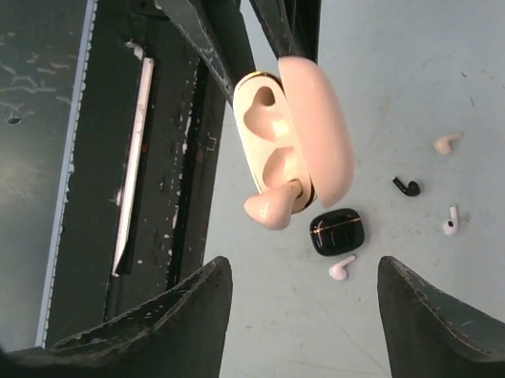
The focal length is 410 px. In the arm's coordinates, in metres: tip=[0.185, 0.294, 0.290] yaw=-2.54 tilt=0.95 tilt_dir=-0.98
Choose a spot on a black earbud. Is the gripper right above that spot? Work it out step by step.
Black earbud: at (410, 191)
Where the gripper would land: (306, 250)
Gap right in the picture ≈ 0.108 m
Gap up in the picture ≈ 0.060 m
Picture right, in the arm's axes = (cos(yaw), sin(yaw)) = (cos(-2.54), sin(-2.54)) = (-0.824, -0.566)
Picture up, in the arm's axes = (-sin(yaw), cos(yaw)) = (0.566, -0.824)
Move = gap right · picture right + gap up · picture up = 0.108 · (-0.824, -0.566) + 0.060 · (0.566, -0.824) = (-0.055, -0.111) m
Goal = tip + move = (0.185, 0.294) + (-0.055, -0.111) = (0.130, 0.183) m
Distance to move = √((-0.055)² + (-0.111)²) = 0.124 m
Lined up (within 0.02 m)? 0.124 ≥ 0.02, so no
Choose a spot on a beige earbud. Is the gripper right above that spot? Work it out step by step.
Beige earbud: at (269, 206)
Where the gripper would land: (306, 250)
Gap right in the picture ≈ -0.012 m
Gap up in the picture ≈ 0.020 m
Picture right, in the arm's axes = (cos(yaw), sin(yaw)) = (cos(-2.54), sin(-2.54)) = (-0.824, -0.566)
Picture up, in the arm's axes = (-sin(yaw), cos(yaw)) = (0.566, -0.824)
Move = gap right · picture right + gap up · picture up = -0.012 · (-0.824, -0.566) + 0.020 · (0.566, -0.824) = (0.021, -0.010) m
Goal = tip + move = (0.185, 0.294) + (0.021, -0.010) = (0.206, 0.284) m
Distance to move = √(0.021² + (-0.010)²) = 0.023 m
Lined up (within 0.02 m)? 0.023 ≥ 0.02, so no
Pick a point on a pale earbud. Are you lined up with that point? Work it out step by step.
Pale earbud: at (336, 270)
Where the gripper would land: (306, 250)
Gap right in the picture ≈ 0.031 m
Gap up in the picture ≈ -0.021 m
Picture right, in the arm's axes = (cos(yaw), sin(yaw)) = (cos(-2.54), sin(-2.54)) = (-0.824, -0.566)
Picture up, in the arm's axes = (-sin(yaw), cos(yaw)) = (0.566, -0.824)
Move = gap right · picture right + gap up · picture up = 0.031 · (-0.824, -0.566) + (-0.021) · (0.566, -0.824) = (-0.037, 0.000) m
Goal = tip + move = (0.185, 0.294) + (-0.037, 0.000) = (0.148, 0.294) m
Distance to move = √((-0.037)² + 0.000²) = 0.037 m
Lined up (within 0.02 m)? 0.037 ≥ 0.02, so no
